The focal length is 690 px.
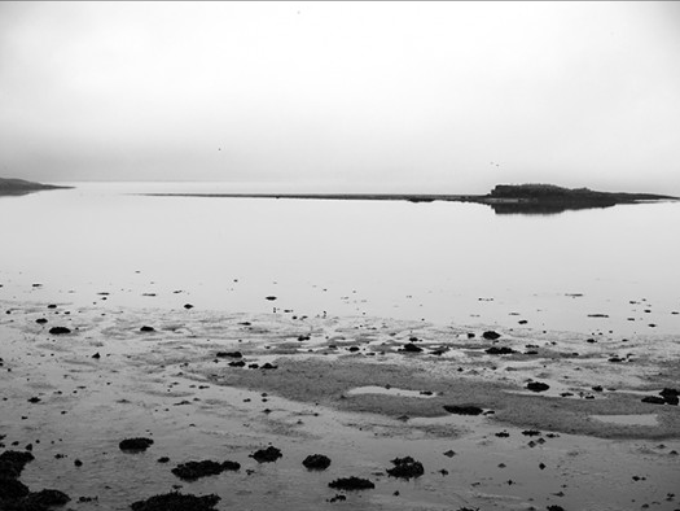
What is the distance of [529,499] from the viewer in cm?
1412

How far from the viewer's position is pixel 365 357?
25.1 m

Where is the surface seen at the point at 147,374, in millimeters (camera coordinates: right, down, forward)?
(-6388, 3927, 22612)

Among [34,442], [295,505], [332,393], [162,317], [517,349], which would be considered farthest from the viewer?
[162,317]

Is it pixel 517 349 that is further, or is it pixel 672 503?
pixel 517 349

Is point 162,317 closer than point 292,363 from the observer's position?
No

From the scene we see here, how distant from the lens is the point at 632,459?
16.1m

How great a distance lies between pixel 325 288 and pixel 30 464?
2733cm

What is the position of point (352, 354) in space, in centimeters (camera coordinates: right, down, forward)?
(48, 366, 2539)

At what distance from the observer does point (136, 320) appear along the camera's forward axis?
31.2m

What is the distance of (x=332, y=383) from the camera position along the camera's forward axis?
861 inches

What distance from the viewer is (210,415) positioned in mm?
18751

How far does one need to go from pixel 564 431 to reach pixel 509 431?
54.2 inches

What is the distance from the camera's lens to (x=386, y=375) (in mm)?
22722

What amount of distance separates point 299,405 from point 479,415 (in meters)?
5.06

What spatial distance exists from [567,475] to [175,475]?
28.2ft

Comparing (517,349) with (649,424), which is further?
(517,349)

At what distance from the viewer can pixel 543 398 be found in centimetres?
2033

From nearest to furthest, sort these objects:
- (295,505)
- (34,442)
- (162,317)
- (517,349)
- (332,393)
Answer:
(295,505)
(34,442)
(332,393)
(517,349)
(162,317)

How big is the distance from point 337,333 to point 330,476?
46.1 feet

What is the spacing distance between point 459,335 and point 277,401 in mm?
11157

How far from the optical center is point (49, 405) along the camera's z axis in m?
19.2

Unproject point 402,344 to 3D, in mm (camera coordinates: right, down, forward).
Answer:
(2453, 3508, 27196)
